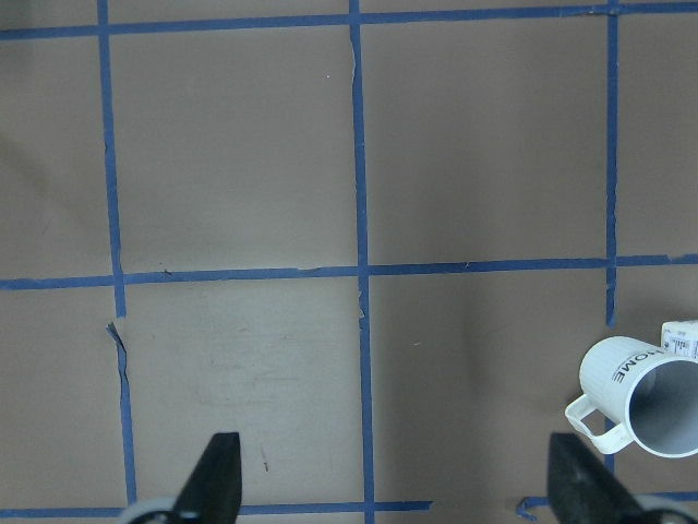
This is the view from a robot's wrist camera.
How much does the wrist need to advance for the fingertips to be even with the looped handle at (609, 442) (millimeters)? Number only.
251
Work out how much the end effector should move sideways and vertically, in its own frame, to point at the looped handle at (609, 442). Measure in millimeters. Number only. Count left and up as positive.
-204, -120
